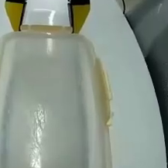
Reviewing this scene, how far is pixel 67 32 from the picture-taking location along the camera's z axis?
18.6 centimetres

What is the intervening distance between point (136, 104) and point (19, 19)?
0.21m

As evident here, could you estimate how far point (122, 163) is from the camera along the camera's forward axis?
0.665 ft

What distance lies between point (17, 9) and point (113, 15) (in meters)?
0.31

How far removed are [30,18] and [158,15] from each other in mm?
308

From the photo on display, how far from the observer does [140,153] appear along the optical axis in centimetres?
21.8

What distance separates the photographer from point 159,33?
35.9cm

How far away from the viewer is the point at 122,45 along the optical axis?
1.126 ft

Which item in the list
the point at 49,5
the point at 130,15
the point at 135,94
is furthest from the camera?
the point at 130,15

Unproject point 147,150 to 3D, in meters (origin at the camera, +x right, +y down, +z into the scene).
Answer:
(0.102, 0.093, 0.224)

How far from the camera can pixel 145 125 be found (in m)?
0.25

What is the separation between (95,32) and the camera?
0.35 metres

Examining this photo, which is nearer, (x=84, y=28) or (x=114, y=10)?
(x=84, y=28)

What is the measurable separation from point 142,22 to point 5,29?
0.34 metres

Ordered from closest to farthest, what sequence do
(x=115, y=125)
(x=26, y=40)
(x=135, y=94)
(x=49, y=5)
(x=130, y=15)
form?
(x=26, y=40)
(x=115, y=125)
(x=135, y=94)
(x=49, y=5)
(x=130, y=15)

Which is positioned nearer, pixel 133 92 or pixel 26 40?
pixel 26 40

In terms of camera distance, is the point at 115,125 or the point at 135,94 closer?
the point at 115,125

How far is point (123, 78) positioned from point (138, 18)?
0.23m

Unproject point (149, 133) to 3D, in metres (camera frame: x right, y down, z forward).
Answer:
(0.107, 0.072, 0.241)

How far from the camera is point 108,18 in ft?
1.31

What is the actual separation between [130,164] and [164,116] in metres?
0.13

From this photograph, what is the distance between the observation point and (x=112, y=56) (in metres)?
0.31

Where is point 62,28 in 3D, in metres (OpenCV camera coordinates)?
(-0.023, -0.067, 0.188)
